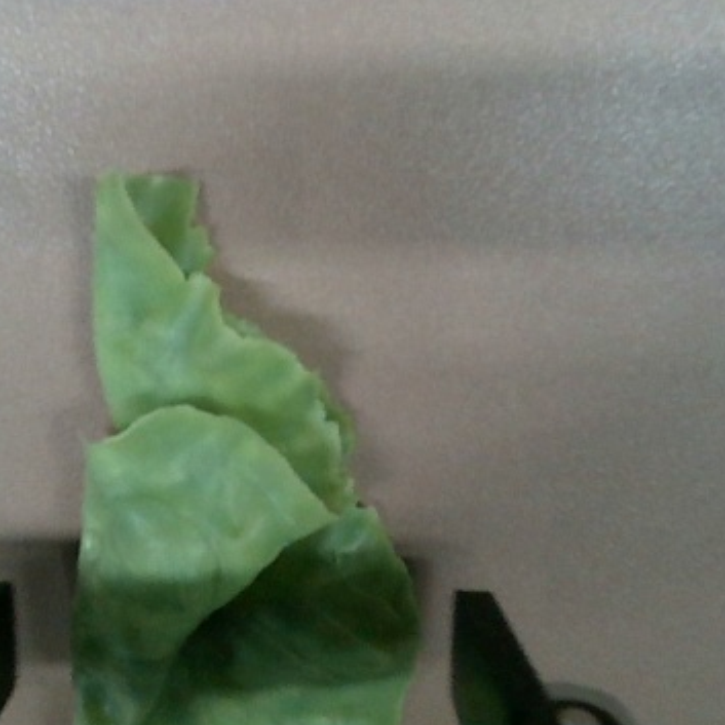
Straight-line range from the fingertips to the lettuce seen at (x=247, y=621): 21mm.
